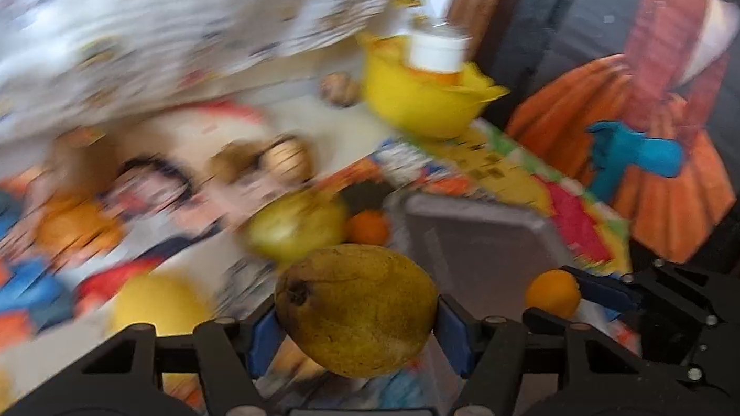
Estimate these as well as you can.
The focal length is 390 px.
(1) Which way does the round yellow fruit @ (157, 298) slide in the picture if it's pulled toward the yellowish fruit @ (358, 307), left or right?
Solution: Right
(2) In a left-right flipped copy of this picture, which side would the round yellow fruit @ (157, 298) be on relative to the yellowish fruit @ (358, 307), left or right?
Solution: Right
